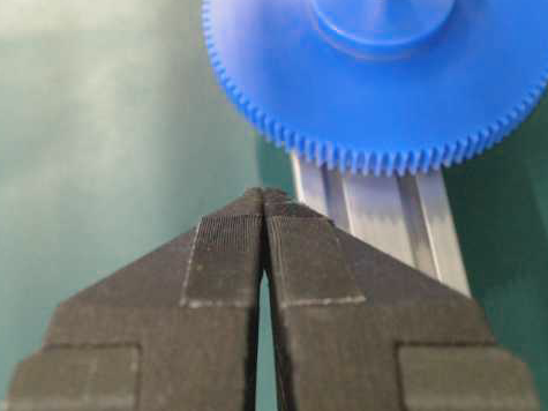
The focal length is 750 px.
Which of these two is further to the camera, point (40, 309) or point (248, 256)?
point (40, 309)

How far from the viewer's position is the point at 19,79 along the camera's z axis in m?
0.354

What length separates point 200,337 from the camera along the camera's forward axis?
0.290ft

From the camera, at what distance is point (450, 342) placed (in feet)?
0.274

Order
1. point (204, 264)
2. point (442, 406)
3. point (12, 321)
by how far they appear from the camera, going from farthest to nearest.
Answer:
1. point (12, 321)
2. point (204, 264)
3. point (442, 406)

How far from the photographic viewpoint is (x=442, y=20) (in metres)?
0.258

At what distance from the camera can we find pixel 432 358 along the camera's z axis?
81 mm

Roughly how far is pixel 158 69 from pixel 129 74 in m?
0.014

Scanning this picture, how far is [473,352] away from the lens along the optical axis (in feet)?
0.267

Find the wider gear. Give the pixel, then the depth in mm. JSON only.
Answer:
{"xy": [384, 39], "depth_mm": 256}

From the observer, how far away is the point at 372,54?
10.30 inches

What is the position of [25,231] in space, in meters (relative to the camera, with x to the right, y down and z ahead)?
(-0.106, 0.011, 0.317)

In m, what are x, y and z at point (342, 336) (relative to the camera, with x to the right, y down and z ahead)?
(0.008, 0.015, 0.087)

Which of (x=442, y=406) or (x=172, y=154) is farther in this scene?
(x=172, y=154)

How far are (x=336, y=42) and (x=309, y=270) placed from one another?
173mm

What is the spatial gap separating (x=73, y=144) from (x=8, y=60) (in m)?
0.062

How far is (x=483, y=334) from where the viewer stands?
8.5 centimetres

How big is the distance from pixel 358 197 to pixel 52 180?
5.46 inches
